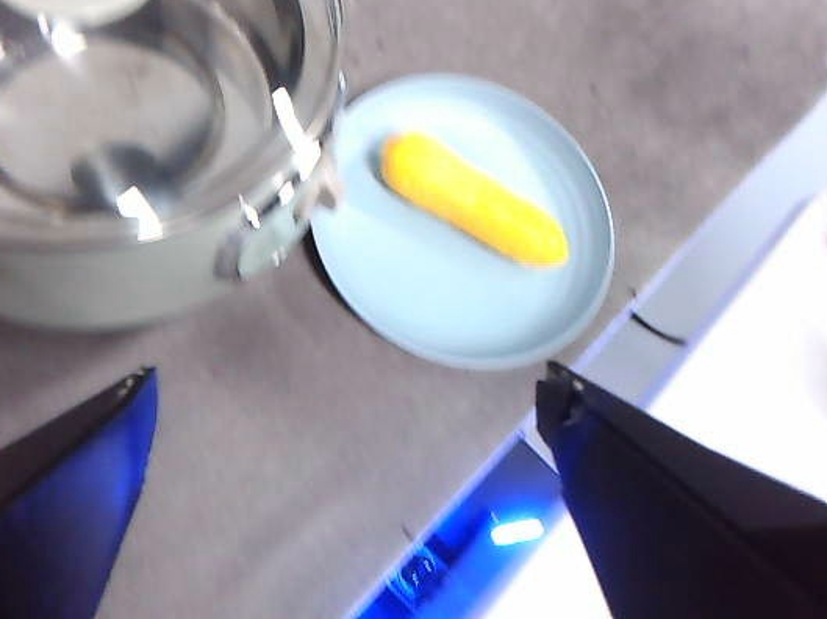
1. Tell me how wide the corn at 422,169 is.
Around 36 mm across.
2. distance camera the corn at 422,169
I'd estimate 424 mm.
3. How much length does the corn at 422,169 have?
It measures roughly 130 mm.
